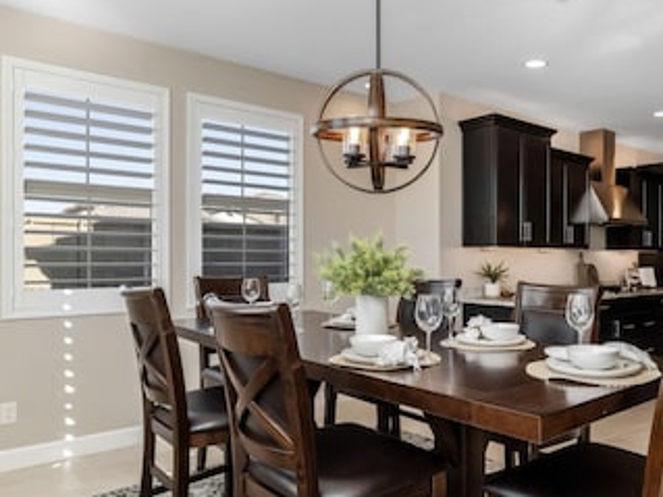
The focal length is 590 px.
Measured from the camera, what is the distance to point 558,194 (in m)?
5.38

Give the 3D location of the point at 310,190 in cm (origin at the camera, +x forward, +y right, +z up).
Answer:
(482, -13, 46)

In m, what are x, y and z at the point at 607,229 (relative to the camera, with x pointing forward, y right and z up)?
(6.33, 3.16, 0.21)

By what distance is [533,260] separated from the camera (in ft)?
18.6

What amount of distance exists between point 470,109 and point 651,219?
2.94 m

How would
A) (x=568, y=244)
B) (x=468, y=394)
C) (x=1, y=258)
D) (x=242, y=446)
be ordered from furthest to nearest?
(x=568, y=244)
(x=1, y=258)
(x=242, y=446)
(x=468, y=394)

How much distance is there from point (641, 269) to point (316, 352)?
5.51 metres

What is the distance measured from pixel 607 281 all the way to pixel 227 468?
5171 mm

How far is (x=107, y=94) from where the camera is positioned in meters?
4.02

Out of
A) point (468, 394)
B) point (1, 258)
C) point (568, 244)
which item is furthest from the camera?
point (568, 244)

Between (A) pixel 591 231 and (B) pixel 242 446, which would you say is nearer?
(B) pixel 242 446

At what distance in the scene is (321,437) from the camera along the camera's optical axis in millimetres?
2015

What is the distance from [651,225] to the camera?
6.44m

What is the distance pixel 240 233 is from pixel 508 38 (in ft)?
7.57

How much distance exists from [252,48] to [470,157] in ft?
6.59

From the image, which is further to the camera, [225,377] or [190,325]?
[190,325]

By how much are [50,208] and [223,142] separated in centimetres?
119

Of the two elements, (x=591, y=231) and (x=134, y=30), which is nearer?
(x=134, y=30)

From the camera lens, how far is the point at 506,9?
3.24 metres

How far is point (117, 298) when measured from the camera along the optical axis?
13.3 ft

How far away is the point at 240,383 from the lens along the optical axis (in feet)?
5.87

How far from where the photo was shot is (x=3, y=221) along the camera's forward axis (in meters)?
3.71

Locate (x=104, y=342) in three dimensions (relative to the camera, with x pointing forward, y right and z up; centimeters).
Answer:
(402, -138, -59)
